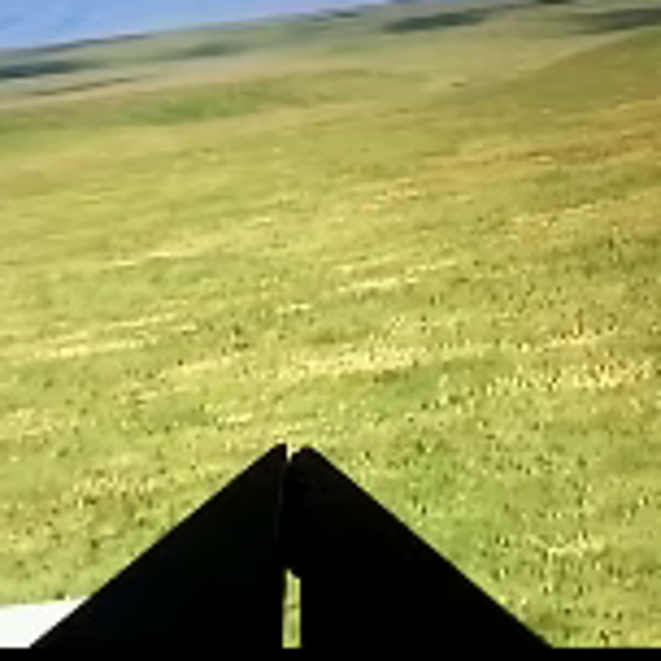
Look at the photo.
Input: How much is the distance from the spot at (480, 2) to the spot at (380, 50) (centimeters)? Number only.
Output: 5.3
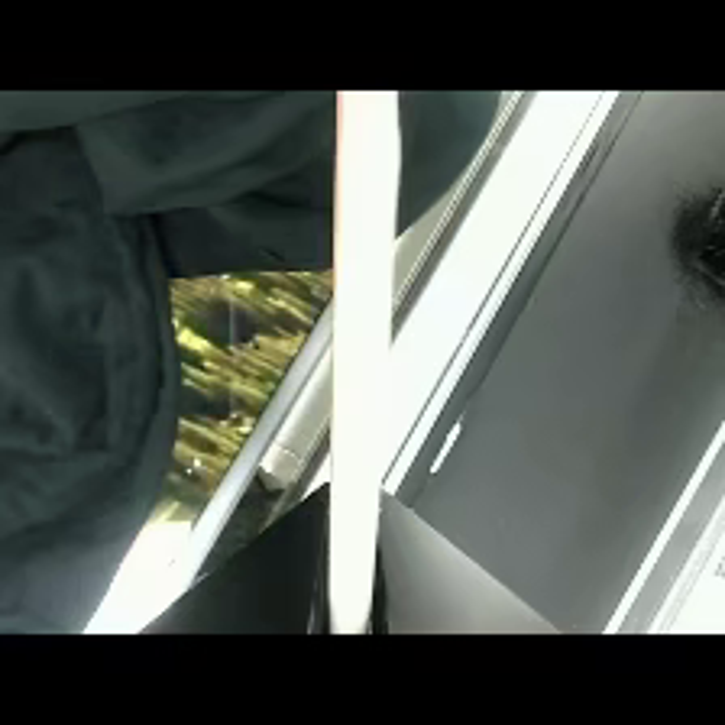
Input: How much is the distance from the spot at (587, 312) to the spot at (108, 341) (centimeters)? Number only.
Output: 24.7
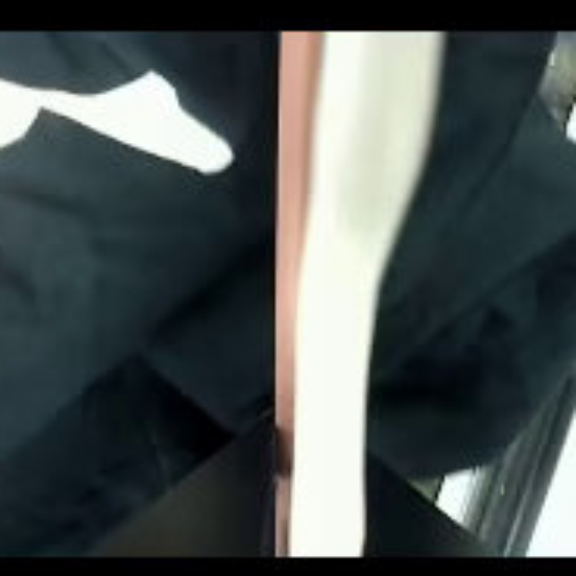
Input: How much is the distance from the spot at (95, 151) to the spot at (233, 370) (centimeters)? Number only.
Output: 9.0
